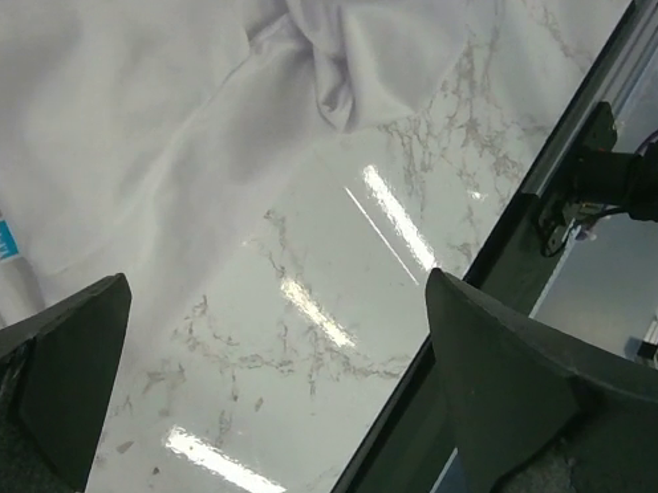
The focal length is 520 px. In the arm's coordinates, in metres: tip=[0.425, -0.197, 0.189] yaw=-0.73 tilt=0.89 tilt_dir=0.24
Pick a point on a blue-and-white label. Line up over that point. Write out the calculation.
Blue-and-white label: pixel (1, 240)
Spot straight below the gripper: (105, 208)
Gap right in the picture ≈ -0.050 m
Gap up in the picture ≈ -0.013 m
Picture right, in the arm's axes = (cos(yaw), sin(yaw)) = (cos(-0.73), sin(-0.73)) = (0.745, -0.667)
Picture up, in the arm's axes = (-sin(yaw), cos(yaw)) = (0.667, 0.745)
Move = gap right · picture right + gap up · picture up = -0.050 · (0.745, -0.667) + (-0.013) · (0.667, 0.745) = (-0.046, 0.024) m
New position = tip + move = (0.425, -0.197) + (-0.046, 0.024) = (0.379, -0.173) m
Length of the move = √((-0.046)² + 0.024²) = 0.052 m
Lined up before the move (within 0.02 m)? 0.052 ≥ 0.02, so no
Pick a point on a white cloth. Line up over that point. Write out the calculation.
White cloth: pixel (131, 62)
Spot straight below the gripper: (105, 208)
Gap right in the picture ≈ 0.018 m
Gap up in the picture ≈ 0.076 m
Picture right, in the arm's axes = (cos(yaw), sin(yaw)) = (cos(-0.73), sin(-0.73)) = (0.745, -0.667)
Picture up, in the arm's axes = (-sin(yaw), cos(yaw)) = (0.667, 0.745)
Move = gap right · picture right + gap up · picture up = 0.018 · (0.745, -0.667) + 0.076 · (0.667, 0.745) = (0.064, 0.045) m
New position = tip + move = (0.425, -0.197) + (0.064, 0.045) = (0.489, -0.152) m
Length of the move = √(0.064² + 0.045²) = 0.078 m
Lined up before the move (within 0.02 m)? 0.078 ≥ 0.02, so no
